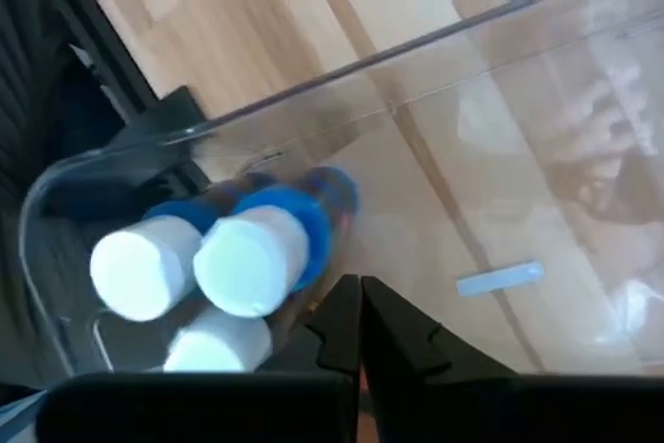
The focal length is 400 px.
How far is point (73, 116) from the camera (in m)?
0.560
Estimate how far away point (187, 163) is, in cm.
21.1
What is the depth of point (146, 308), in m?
0.111
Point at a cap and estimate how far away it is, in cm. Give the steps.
Pixel: (225, 342)
Endpoints: (175, 339), (271, 339)
Apparent span = 271 - 175 = 96 px
Real span ≈ 2.7 cm
Depth = focal length × real span / apparent span = 400 × 2.7 / 96 = 11.2 cm
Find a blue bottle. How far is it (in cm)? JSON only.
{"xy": [266, 251], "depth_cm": 9.9}
